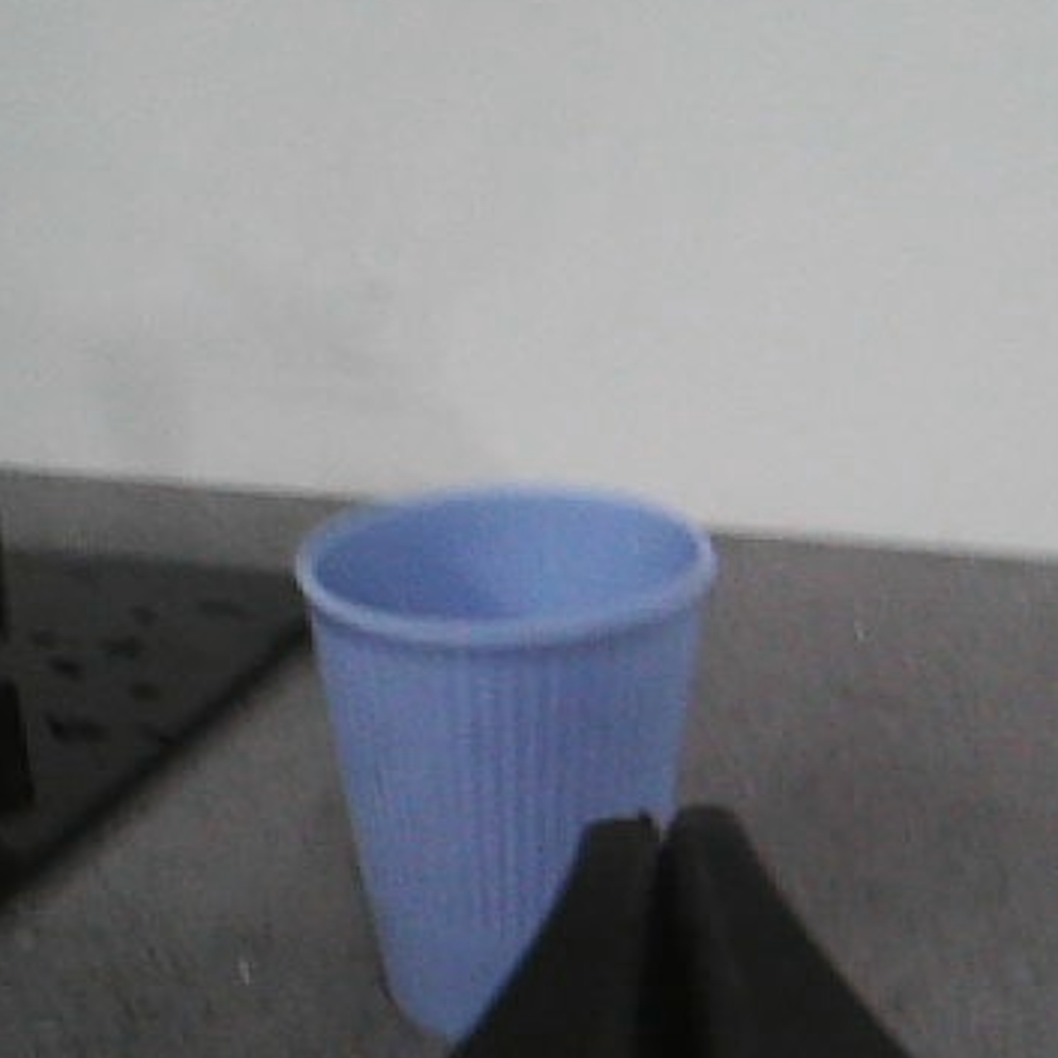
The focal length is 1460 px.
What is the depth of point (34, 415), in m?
0.644
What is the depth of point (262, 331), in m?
0.609
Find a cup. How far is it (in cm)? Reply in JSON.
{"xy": [460, 675], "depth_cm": 25.0}
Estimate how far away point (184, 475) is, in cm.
64.1
